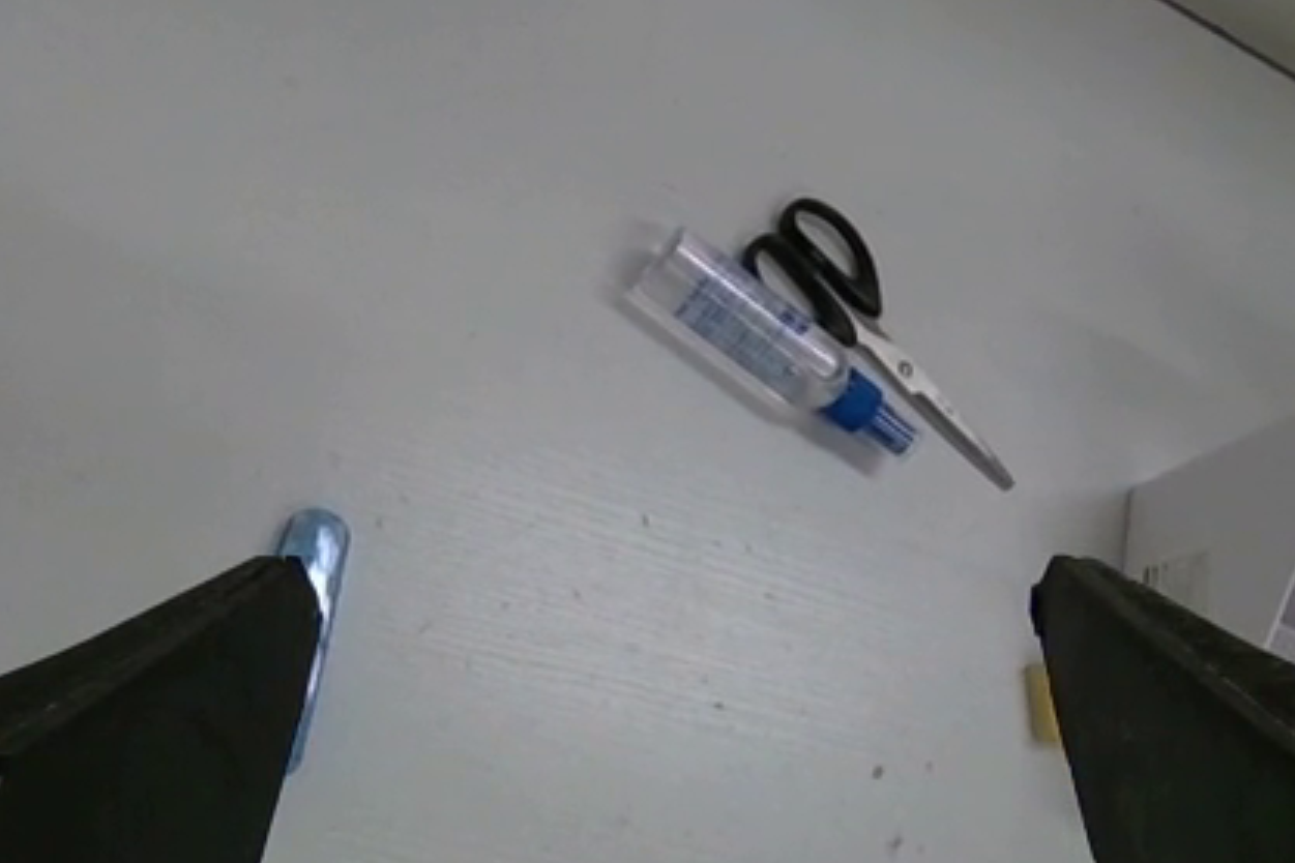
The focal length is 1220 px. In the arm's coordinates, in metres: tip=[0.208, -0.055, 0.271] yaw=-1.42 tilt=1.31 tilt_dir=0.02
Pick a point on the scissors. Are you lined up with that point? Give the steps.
Scissors: pixel (843, 299)
Spot straight below the gripper: (330, 805)
Gap right in the picture ≈ 0.190 m
Gap up in the picture ≈ 0.220 m
Picture right, in the arm's axes = (cos(yaw), sin(yaw)) = (cos(-1.42), sin(-1.42)) = (0.150, -0.989)
Picture up, in the arm's axes = (-sin(yaw), cos(yaw)) = (0.989, 0.150)
Move = gap right * picture right + gap up * picture up = 0.190 * (0.150, -0.989) + 0.220 * (0.989, 0.150) = (0.246, -0.155) m
Goal = tip + move = (0.208, -0.055) + (0.246, -0.155) = (0.454, -0.210) m
Distance to move = sqrt(0.246^2 + (-0.155)^2) = 0.291 m
Lined up (within 0.02 m)? 0.291 >= 0.02, so no
